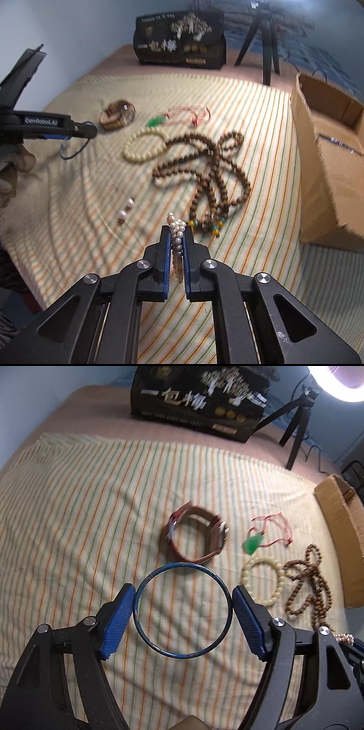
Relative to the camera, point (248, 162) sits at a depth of 19.1 cm.
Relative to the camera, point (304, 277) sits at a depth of 11.9 cm.
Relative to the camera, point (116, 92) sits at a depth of 31.8 cm.
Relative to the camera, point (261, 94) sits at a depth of 26.1 cm.
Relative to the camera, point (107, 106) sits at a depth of 26.0 cm.
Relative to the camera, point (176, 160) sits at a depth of 19.9 cm.
